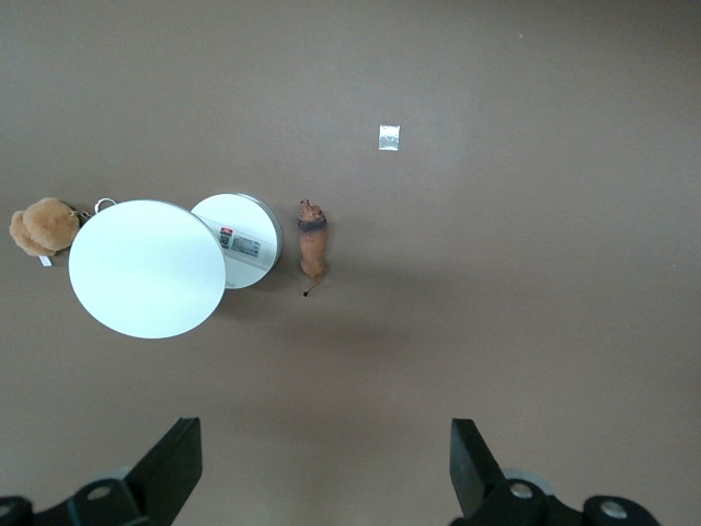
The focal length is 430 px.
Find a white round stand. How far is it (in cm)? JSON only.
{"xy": [147, 271], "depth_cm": 33.8}
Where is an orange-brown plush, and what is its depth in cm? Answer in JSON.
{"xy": [45, 229], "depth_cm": 50.8}
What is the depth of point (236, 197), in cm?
50.8
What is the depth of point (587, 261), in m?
0.56
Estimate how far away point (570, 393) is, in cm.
59.6
